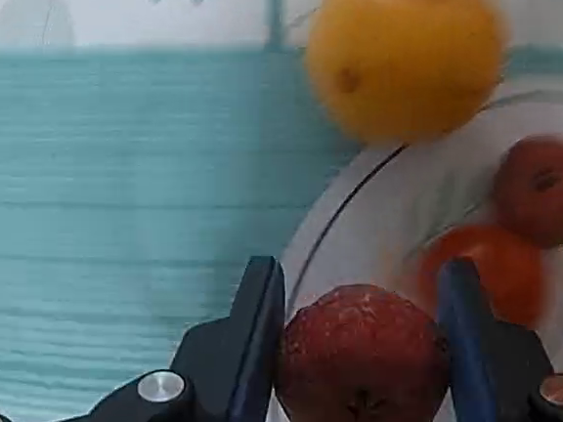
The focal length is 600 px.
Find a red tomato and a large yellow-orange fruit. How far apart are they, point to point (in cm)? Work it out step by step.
Red tomato: pixel (509, 263), depth ~ 15.3 cm
Large yellow-orange fruit: pixel (406, 51), depth ~ 14.5 cm
Difference across the image ~ 6.2 cm
Depth difference = 15.3 - 14.5 = 0.8 cm
Straight-line distance = sqrt(difference across the image**2 + depth difference**2) = sqrt(6.2**2 + 0.8**2) = 6.3 cm
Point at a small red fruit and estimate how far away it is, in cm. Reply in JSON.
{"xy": [363, 359], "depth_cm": 9.9}
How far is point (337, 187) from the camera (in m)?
0.182
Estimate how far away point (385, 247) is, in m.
0.177
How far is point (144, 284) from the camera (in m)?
0.165
